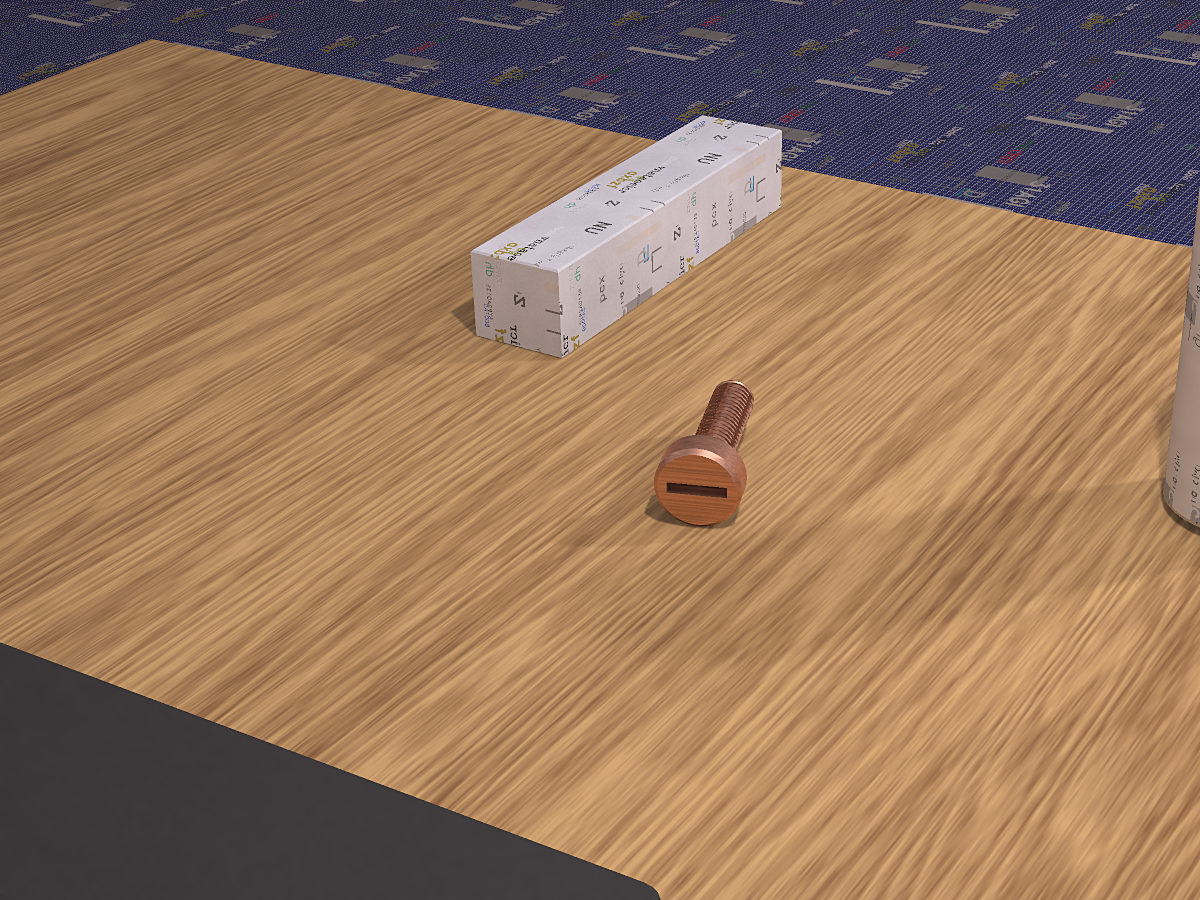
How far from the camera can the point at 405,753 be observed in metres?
0.574

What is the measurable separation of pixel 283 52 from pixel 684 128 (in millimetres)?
2616

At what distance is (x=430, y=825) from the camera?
1.730ft

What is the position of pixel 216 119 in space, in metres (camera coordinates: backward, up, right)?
(-1.061, 0.177, -0.205)

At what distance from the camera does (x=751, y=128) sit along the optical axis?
0.910 meters

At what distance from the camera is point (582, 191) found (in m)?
0.849

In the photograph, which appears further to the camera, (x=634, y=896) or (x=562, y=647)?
(x=562, y=647)

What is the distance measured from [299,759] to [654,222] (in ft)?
1.140

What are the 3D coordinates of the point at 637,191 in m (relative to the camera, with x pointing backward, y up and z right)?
(-0.847, 0.110, 0.016)

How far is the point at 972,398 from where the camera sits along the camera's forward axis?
2.476 ft

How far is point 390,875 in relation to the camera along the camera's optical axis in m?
0.510

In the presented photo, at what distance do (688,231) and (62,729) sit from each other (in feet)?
1.271

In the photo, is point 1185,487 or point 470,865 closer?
point 470,865

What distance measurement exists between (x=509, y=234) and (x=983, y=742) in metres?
0.330

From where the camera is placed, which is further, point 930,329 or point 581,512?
point 930,329

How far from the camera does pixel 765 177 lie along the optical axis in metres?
0.906

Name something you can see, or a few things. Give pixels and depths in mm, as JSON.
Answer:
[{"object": "bolt", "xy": [707, 462], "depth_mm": 664}]

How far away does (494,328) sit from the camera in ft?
2.652
